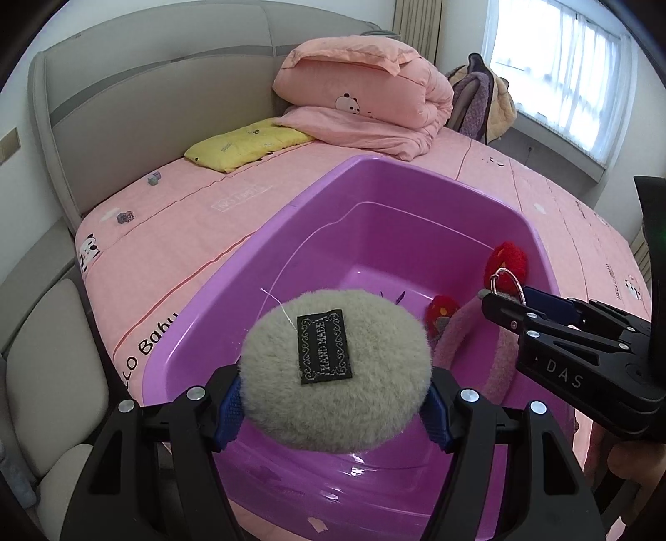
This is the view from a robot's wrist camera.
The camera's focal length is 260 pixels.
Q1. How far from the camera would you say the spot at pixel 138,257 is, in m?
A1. 0.391 metres

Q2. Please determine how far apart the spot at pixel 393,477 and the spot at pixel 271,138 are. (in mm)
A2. 919 millimetres

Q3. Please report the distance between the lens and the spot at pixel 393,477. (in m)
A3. 0.215 metres

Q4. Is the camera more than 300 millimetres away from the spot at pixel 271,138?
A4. yes

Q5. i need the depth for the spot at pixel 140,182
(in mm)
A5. 589 millimetres

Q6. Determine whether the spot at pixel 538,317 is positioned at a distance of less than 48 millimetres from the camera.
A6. no

